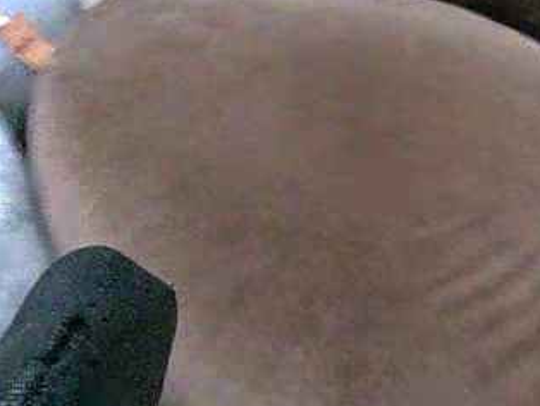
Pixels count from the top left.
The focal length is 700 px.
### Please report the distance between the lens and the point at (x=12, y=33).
27.3in

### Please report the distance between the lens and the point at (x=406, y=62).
23.7in

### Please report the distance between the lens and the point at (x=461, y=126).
20.8in

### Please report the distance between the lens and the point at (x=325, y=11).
27.1in

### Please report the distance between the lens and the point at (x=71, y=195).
20.3in

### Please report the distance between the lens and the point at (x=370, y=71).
22.8in

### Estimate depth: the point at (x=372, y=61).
23.4in

